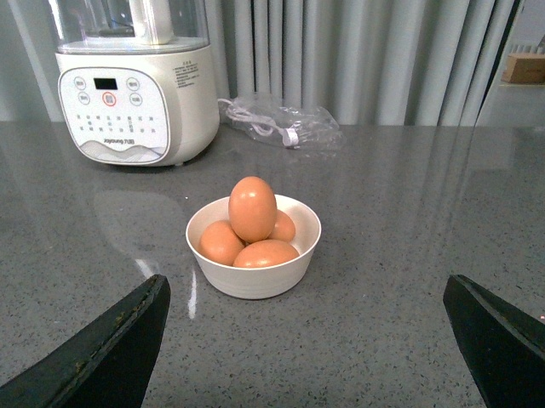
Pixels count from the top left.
Q: How much is the distance from point 387,217 to point 219,342, in centimeters? Number only.
A: 25.0
Q: Estimate the distance that separates point 489,196 and point 433,85. Answer in centimeters. Number only.
A: 34.1
Q: Between point 219,342 and point 387,217, which is further from where the shot was taken?
A: point 387,217
Q: Give the depth of point 433,85 relative to the camera. Answer in centimeters. Number only.
A: 68.6
